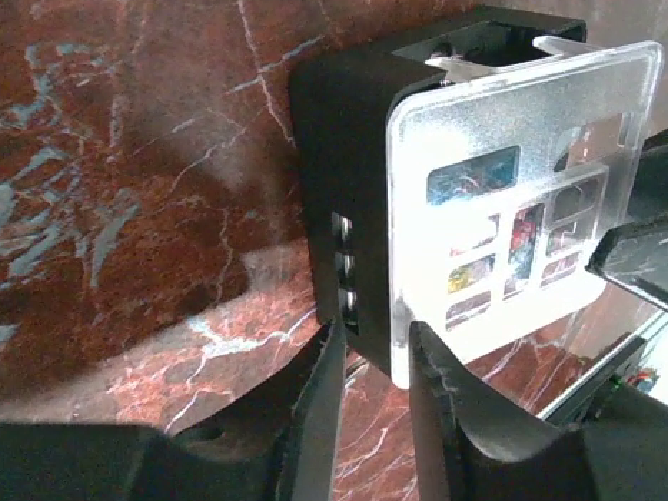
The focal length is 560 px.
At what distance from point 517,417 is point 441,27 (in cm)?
10.9

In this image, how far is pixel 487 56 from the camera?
15.5 cm

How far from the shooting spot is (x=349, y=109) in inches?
4.73

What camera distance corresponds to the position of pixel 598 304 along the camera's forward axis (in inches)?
15.47

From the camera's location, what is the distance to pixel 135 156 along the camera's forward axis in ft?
0.383

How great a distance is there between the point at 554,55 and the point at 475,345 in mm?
83

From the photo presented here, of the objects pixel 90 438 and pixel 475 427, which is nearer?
pixel 90 438

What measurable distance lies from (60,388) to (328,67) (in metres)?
0.093

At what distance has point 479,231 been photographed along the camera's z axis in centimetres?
13.9

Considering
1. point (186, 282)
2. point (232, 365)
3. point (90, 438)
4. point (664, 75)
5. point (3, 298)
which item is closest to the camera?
point (90, 438)

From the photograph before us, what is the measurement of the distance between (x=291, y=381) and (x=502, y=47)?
11.2cm

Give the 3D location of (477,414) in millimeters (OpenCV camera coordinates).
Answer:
(21, 24, 82)

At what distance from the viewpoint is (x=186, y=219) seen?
131 millimetres

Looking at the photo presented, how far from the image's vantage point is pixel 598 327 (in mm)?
419

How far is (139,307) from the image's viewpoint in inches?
5.19

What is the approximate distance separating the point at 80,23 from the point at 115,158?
0.025 meters

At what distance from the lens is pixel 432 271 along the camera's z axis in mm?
137

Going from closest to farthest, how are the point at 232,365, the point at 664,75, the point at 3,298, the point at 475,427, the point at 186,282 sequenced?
the point at 475,427 < the point at 3,298 < the point at 186,282 < the point at 232,365 < the point at 664,75

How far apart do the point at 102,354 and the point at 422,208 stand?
0.261ft

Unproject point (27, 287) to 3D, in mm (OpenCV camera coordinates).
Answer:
(-59, 7, 113)

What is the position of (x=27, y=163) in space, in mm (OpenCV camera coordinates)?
(-54, -15, 104)

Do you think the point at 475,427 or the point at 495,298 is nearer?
the point at 475,427

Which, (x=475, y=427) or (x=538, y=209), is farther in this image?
(x=538, y=209)
